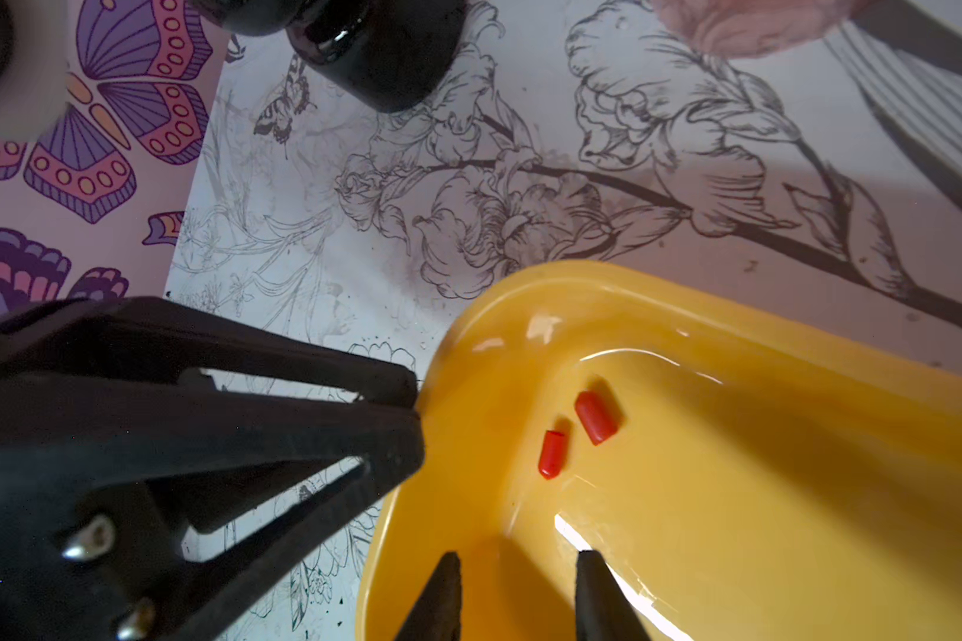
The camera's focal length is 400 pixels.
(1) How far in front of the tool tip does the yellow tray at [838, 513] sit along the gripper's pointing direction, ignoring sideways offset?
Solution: roughly 2.4 cm
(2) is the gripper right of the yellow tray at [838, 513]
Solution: nope
